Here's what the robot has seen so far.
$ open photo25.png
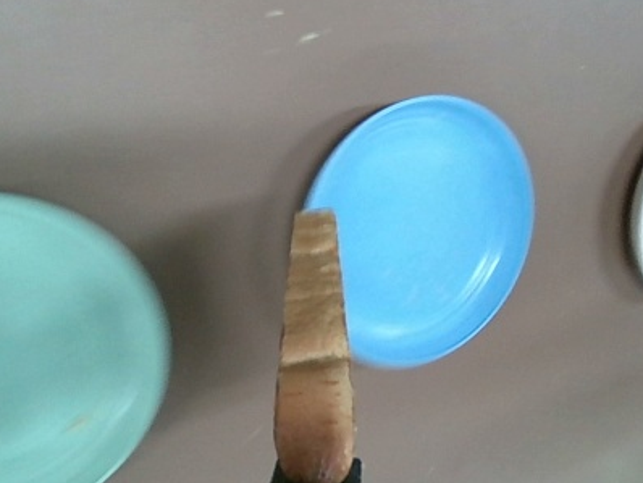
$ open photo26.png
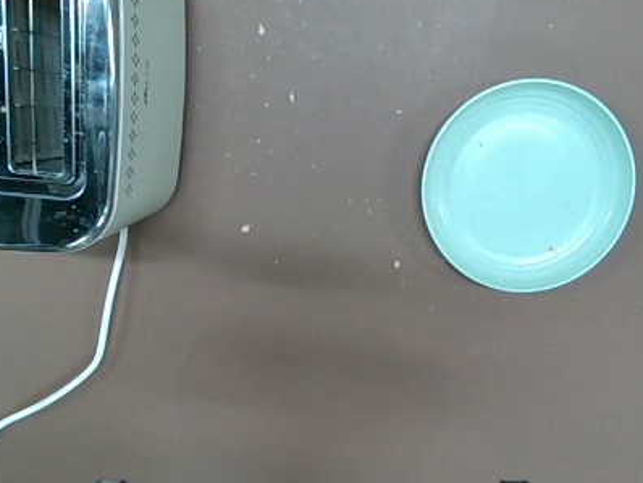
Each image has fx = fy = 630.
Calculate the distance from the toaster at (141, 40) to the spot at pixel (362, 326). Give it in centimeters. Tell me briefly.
Roughly 33.3 cm in a straight line.
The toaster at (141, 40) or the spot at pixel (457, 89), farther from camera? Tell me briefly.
the spot at pixel (457, 89)
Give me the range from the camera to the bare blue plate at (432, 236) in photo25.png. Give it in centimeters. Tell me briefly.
46.9 cm from the camera.
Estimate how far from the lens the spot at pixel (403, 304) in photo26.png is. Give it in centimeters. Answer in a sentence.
It's about 62.0 cm away.
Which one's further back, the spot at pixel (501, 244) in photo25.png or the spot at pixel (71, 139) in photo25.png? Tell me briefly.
Farther: the spot at pixel (501, 244) in photo25.png
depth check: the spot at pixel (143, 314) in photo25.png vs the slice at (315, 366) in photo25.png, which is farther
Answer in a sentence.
The spot at pixel (143, 314) in photo25.png is farther.
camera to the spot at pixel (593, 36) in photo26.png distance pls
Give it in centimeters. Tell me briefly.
Estimated at 55.8 cm.
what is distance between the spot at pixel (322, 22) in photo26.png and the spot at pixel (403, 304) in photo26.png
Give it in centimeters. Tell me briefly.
Around 27.8 cm.
